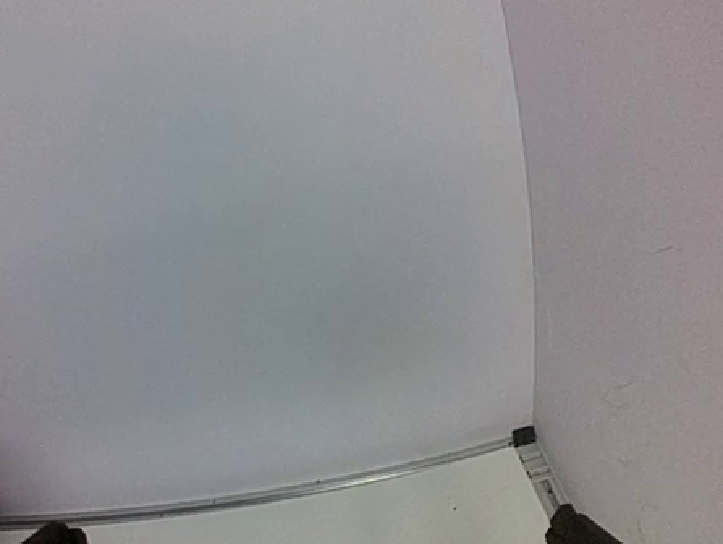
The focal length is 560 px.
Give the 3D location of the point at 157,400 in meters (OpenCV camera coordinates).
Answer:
(-0.256, 0.163, 0.658)

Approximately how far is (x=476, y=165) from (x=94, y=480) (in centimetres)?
67.0

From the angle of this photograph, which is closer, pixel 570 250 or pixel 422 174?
pixel 570 250

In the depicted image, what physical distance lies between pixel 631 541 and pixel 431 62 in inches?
19.64

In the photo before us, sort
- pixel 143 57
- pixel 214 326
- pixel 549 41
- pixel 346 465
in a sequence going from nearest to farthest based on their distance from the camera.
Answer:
1. pixel 549 41
2. pixel 143 57
3. pixel 214 326
4. pixel 346 465

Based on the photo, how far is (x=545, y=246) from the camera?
0.577 meters

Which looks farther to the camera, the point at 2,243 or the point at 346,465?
the point at 346,465

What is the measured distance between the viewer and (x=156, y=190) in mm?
546

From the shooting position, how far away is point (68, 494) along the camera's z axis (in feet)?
2.357

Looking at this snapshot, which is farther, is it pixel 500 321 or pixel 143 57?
pixel 500 321

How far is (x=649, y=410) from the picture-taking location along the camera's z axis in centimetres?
40.0

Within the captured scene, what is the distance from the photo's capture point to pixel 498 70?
0.533 metres

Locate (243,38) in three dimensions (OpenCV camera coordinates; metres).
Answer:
(-0.110, -0.224, 0.492)

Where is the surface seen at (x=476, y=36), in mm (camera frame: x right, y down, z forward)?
(117, -233, 516)

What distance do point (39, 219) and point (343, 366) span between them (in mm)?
394

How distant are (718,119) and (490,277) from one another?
395mm

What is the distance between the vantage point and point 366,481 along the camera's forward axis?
71.2 centimetres

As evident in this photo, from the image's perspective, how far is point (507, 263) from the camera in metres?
0.629

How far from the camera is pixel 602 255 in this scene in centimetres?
44.3

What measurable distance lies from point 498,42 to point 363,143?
6.85 inches

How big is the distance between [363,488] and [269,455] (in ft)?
0.436

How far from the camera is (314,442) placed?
71.2 centimetres

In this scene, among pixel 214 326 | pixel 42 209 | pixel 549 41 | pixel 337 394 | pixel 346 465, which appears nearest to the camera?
pixel 549 41
